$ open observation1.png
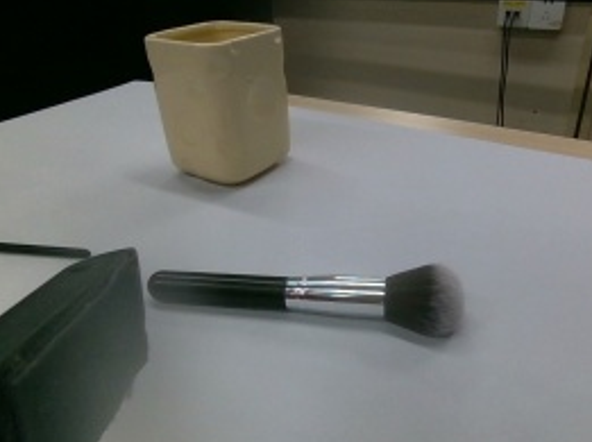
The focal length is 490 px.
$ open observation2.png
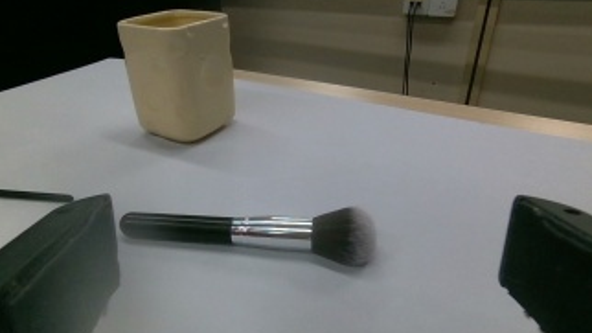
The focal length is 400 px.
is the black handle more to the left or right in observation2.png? Left.
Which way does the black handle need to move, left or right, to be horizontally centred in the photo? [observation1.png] Right.
